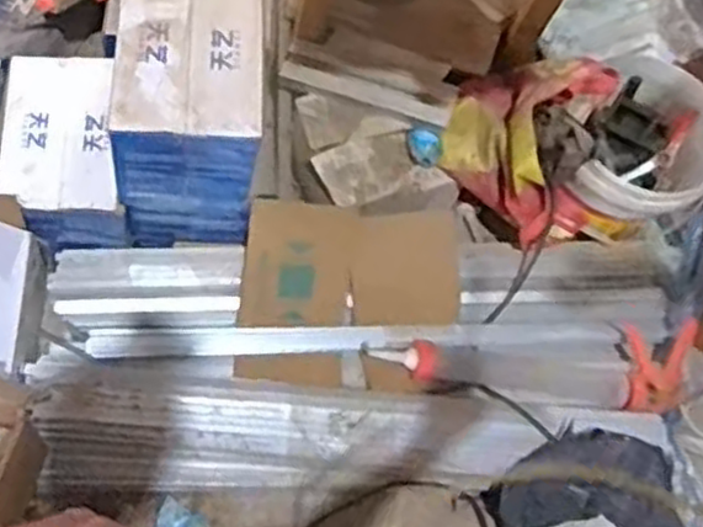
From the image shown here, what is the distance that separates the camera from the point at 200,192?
1.42 meters

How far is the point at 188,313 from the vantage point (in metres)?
1.49

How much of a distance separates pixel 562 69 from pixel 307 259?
0.56 m

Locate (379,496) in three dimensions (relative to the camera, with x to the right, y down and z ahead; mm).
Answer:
(39, 388, 1493)

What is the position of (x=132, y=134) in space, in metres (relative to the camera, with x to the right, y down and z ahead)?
(-0.303, -0.177, 1.142)

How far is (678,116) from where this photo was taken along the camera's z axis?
1634 mm

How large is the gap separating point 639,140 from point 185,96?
3.004 feet

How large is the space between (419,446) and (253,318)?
34.1 centimetres

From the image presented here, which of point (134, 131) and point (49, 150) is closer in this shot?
point (134, 131)

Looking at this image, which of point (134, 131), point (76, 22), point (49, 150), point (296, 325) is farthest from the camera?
point (76, 22)

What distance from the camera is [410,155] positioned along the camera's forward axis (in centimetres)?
155.4

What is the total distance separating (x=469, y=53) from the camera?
60.24 inches

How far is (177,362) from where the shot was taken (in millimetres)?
1475

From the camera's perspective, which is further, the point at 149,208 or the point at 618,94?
the point at 618,94

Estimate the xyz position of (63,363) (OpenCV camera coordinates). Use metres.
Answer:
(-0.491, 0.172, 1.410)

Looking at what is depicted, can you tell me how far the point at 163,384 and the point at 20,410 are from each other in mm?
409

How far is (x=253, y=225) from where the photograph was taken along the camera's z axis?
145.7cm

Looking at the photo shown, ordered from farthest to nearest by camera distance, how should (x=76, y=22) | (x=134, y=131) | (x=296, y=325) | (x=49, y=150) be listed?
(x=76, y=22)
(x=296, y=325)
(x=49, y=150)
(x=134, y=131)

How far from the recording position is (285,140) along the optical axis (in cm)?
163.7

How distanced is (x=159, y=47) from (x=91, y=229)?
380mm

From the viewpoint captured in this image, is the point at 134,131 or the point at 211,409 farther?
the point at 211,409

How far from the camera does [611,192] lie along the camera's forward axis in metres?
1.51

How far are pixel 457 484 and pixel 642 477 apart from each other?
11.19 inches
